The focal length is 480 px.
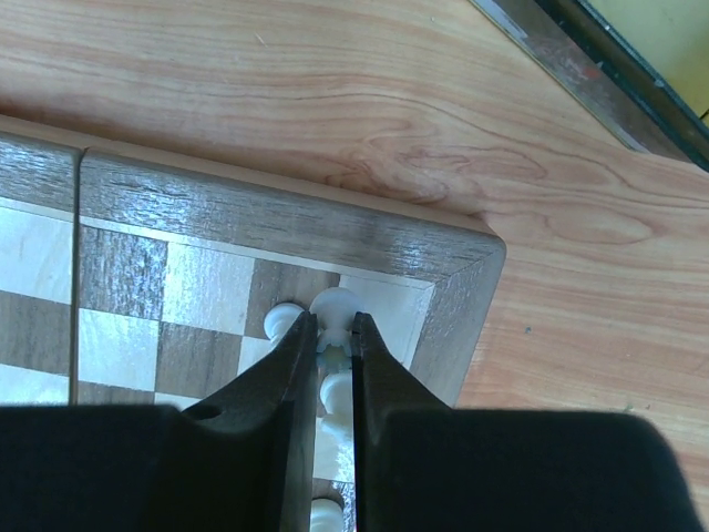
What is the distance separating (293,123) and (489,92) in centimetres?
7.1

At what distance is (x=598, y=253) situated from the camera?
0.191 metres

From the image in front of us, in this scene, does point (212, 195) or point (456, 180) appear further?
point (456, 180)

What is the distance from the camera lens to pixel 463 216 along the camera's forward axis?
181 mm

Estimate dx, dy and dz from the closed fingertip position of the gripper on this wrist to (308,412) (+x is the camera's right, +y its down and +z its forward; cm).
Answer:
(-0.5, 1.5, -4.0)

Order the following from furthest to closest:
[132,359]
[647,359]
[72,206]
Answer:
[647,359] → [132,359] → [72,206]

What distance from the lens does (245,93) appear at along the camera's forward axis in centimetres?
16.8

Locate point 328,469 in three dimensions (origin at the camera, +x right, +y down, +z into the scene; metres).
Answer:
(-0.011, 0.084, 0.196)

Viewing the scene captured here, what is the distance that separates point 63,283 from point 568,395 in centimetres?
21.1

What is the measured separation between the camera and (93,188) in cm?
15.2

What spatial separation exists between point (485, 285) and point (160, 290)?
114 mm

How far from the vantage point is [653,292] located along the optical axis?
19.7 centimetres

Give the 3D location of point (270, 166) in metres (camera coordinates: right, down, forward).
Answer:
(-0.031, -0.037, 0.177)

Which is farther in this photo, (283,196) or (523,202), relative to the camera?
(523,202)

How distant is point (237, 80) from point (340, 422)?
0.121m

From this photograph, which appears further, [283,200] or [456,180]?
[456,180]

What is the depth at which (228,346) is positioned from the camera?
0.174 meters

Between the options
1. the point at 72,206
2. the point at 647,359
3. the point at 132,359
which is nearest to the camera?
the point at 72,206

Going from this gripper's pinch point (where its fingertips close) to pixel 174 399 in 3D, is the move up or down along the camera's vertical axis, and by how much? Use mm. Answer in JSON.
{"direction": "down", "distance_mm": 32}

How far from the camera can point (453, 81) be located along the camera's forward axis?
0.167 meters

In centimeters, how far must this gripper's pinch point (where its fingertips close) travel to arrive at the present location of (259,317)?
3.5

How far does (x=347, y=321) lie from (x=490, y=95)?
0.095m

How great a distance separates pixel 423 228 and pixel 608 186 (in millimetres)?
79

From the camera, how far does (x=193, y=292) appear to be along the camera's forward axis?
0.166 m

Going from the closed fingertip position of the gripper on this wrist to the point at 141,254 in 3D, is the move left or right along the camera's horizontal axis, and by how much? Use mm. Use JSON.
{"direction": "left", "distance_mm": 67}

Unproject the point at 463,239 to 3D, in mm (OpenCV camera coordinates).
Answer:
(37, -9, 162)

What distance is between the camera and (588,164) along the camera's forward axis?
17.8cm
